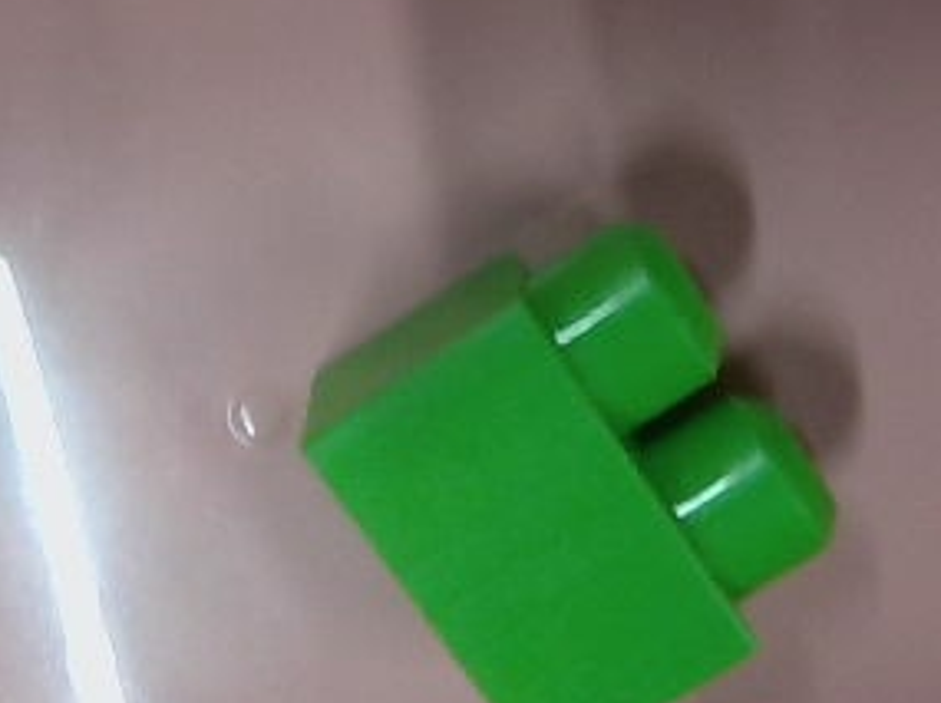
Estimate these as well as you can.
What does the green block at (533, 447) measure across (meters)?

The green block at (533, 447): about 0.056 meters.

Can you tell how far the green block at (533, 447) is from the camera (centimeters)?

Roughly 21.8 centimeters from the viewpoint.

